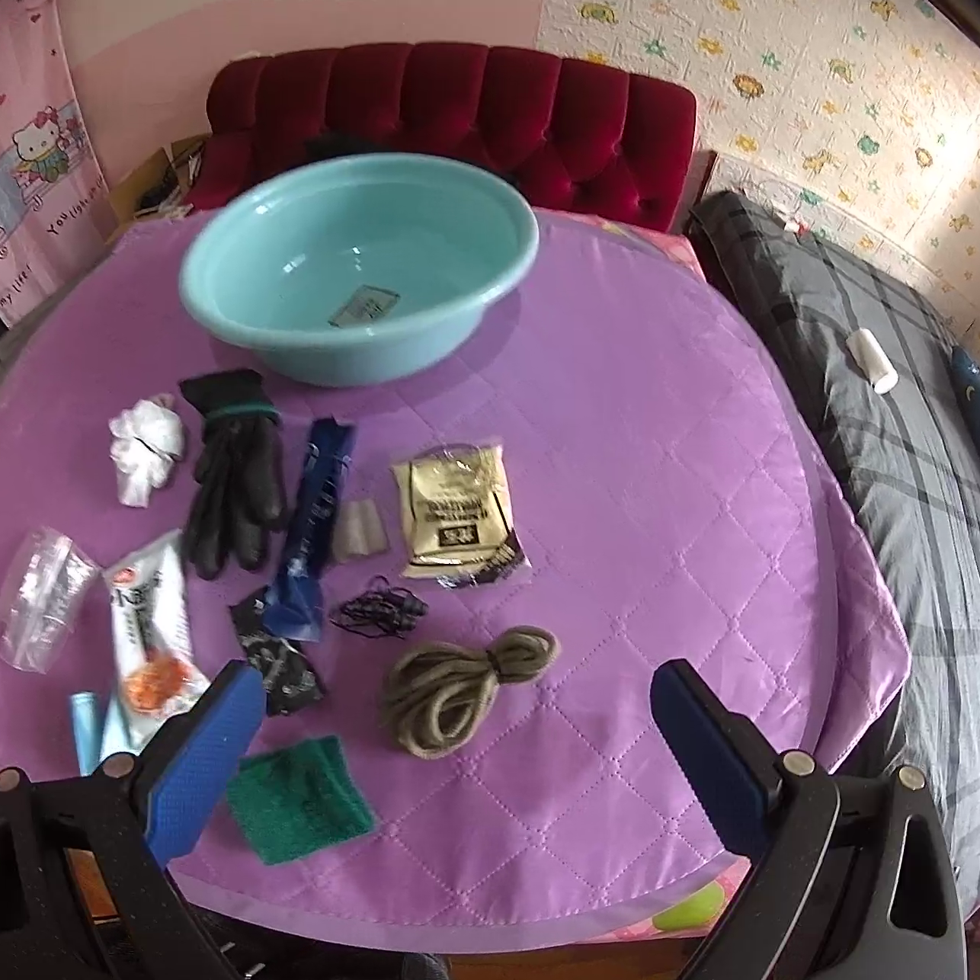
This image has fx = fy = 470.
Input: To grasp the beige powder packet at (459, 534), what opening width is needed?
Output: 7 centimeters
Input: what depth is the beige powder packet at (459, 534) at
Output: 28 centimeters
